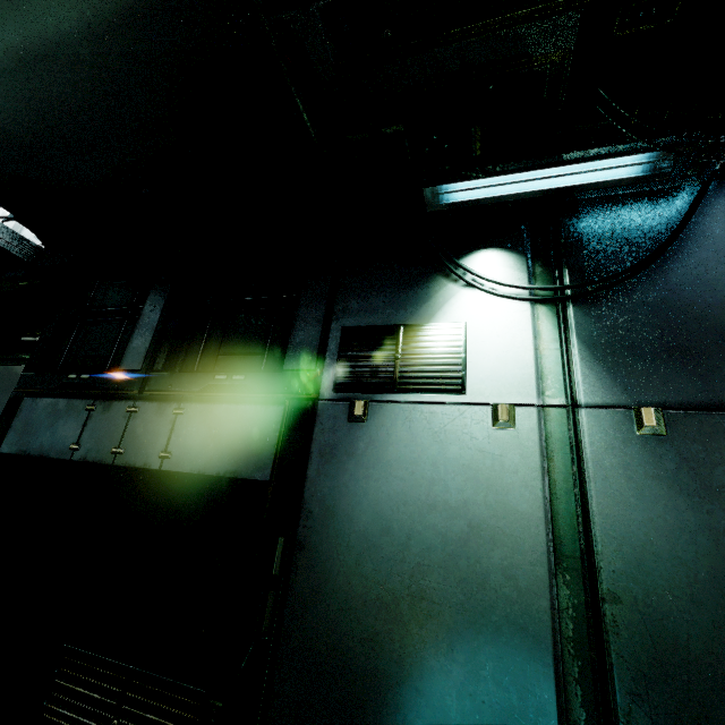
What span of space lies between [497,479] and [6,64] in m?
4.19

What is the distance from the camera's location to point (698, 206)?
2.44m

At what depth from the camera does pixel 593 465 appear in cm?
212

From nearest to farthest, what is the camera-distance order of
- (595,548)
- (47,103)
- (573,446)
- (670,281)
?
1. (595,548)
2. (573,446)
3. (670,281)
4. (47,103)

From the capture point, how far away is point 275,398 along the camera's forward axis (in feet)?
9.62

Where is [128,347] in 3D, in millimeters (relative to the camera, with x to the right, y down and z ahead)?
(-2375, -155, 3680)

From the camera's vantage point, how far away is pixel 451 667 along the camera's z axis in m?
1.95

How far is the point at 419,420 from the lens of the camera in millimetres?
2520

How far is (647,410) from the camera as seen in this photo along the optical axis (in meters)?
2.15

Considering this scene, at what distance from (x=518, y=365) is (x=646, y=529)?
3.68 ft

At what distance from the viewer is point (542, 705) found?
179cm

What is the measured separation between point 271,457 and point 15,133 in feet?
10.8

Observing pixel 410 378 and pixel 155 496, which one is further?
pixel 155 496

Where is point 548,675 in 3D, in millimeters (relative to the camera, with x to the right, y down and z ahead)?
(937, 1575, 1823)

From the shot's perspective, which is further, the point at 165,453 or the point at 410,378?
the point at 165,453

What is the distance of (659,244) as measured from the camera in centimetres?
252

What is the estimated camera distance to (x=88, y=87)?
2.49 metres

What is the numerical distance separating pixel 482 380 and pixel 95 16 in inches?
126

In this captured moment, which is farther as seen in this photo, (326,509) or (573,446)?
(326,509)

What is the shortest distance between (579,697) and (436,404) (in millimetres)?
1626

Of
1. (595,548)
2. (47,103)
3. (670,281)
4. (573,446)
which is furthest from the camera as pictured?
(47,103)

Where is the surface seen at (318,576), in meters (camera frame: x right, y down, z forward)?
(-0.28, 1.36, 2.32)

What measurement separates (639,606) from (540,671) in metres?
0.59
